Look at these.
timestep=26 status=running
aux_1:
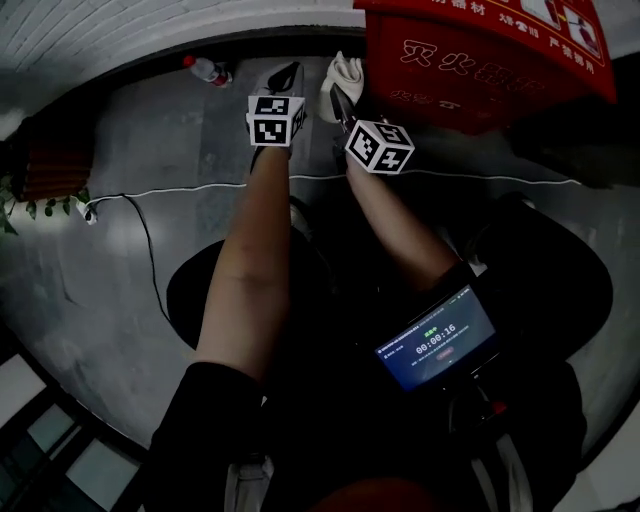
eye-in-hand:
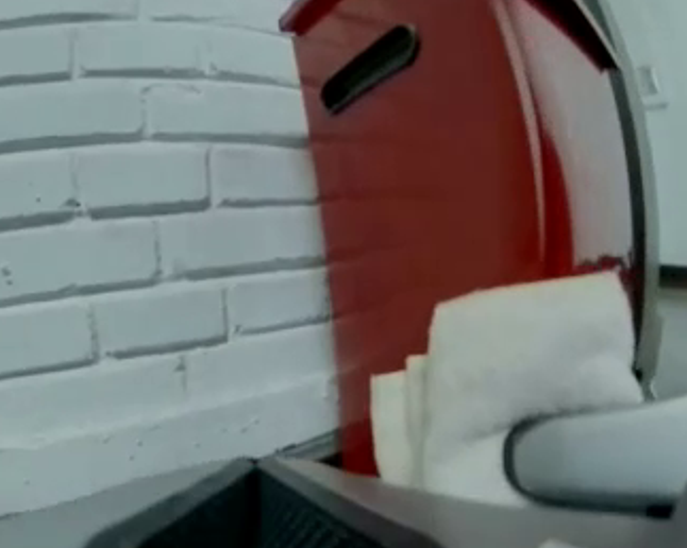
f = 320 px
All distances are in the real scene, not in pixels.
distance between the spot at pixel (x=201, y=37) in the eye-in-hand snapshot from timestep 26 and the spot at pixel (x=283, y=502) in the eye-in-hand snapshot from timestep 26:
37.6 cm
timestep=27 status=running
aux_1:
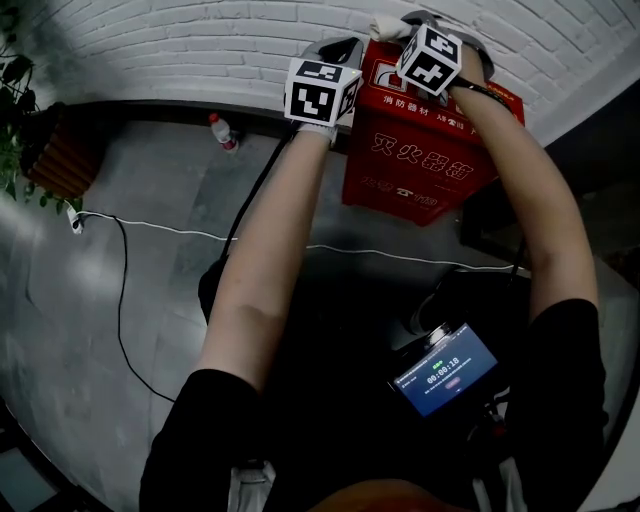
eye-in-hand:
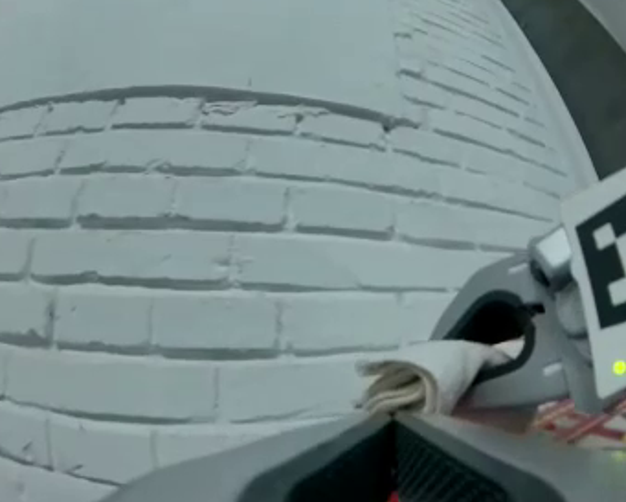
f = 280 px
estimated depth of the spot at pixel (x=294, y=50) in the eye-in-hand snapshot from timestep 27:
39.4 cm
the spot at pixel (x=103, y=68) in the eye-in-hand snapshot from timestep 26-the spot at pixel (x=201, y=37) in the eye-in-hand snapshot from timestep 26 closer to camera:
the spot at pixel (x=103, y=68) in the eye-in-hand snapshot from timestep 26
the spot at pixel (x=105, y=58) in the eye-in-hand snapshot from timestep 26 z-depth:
20.8 cm
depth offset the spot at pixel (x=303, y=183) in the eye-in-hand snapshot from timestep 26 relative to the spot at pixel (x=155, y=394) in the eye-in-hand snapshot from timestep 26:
9.2 cm
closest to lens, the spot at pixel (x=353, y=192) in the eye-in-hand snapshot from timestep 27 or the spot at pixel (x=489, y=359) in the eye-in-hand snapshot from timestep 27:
the spot at pixel (x=489, y=359) in the eye-in-hand snapshot from timestep 27
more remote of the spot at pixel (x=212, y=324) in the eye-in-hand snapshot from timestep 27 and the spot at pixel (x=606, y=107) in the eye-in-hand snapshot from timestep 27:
the spot at pixel (x=606, y=107) in the eye-in-hand snapshot from timestep 27
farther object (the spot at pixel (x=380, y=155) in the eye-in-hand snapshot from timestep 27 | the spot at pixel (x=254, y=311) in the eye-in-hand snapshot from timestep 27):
the spot at pixel (x=380, y=155) in the eye-in-hand snapshot from timestep 27
